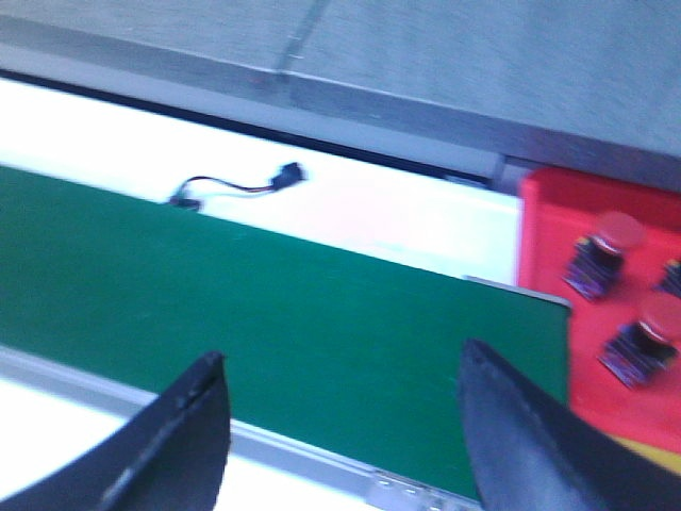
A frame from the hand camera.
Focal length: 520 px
<question>In order to align with the red tray @ (607, 287), should the arm translate left or right? Tell me briefly.</question>
<answer>Right, as far as I can tell.</answer>
<question>Find the distance between the red tray @ (607, 287) and the camera. (Unit: cm) A rough figure will do. Answer in a sentence.</question>
<answer>It's roughly 45 centimeters from the lens.</answer>
